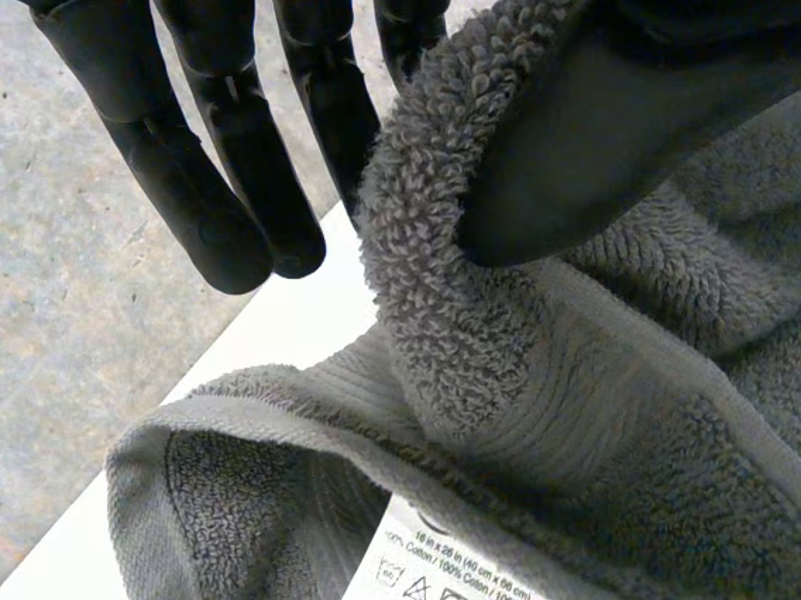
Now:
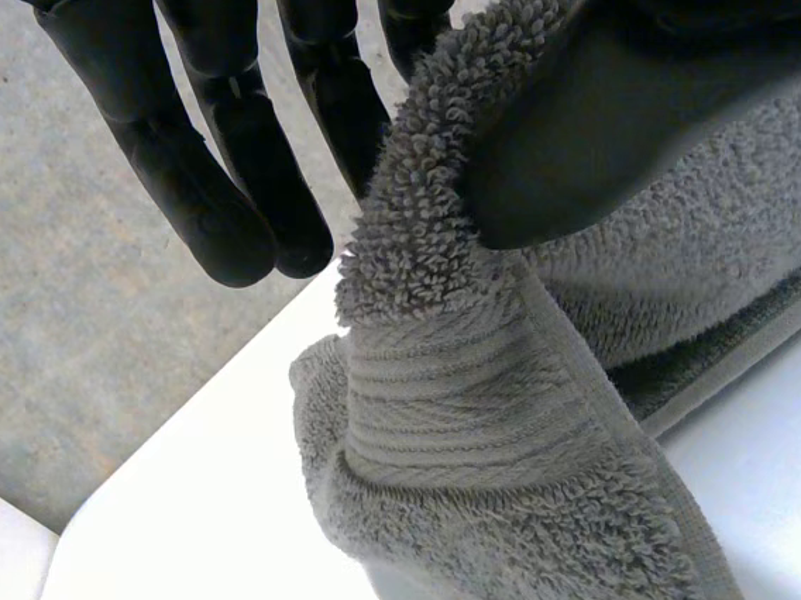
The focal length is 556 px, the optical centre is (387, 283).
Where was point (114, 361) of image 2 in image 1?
[14, 432]
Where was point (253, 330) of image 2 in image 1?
[173, 379]
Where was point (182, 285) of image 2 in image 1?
[87, 338]
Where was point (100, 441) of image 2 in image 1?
[5, 525]
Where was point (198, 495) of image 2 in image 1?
[106, 582]
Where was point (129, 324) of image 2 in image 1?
[27, 389]
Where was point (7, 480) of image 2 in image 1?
out of view
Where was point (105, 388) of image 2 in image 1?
[5, 464]
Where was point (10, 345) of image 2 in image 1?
out of view
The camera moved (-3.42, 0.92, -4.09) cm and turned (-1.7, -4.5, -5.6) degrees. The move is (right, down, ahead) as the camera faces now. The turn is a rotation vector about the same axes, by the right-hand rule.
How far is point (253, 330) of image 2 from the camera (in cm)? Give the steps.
Match in image 1: (173, 379)
Lens distortion: small
With the camera's turn undone = (173, 379) rotated by (1.7, 4.5, 5.6) degrees = (215, 341)
Parallax in x = 215 - 253 = -38 px
Pixels from centre = 215 - 387 = -172 px
Depth = (focal length * move right - pixels from centre * move ahead) / parallax = (556 * (-3.42) - (-172) * (-4.09)) / (-38) = (-1901.52 - 703.48) / (-38) = -2605 / (-38) = 68.6 cm
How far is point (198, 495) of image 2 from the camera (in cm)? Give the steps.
Match in image 1: (106, 582)
Lens distortion: small
With the camera's turn undone = (106, 582) rotated by (1.7, 4.5, 5.6) degrees = (137, 525)
Parallax in x = 137 - 198 = -61 px
Pixels from centre = 137 - 387 = -250 px
Depth = (focal length * move right - pixels from centre * move ahead) / parallax = (556 * (-3.42) - (-250) * (-4.09)) / (-61) = (-1901.52 - 1022.5) / (-61) = -2924.02 / (-61) = 47.9 cm
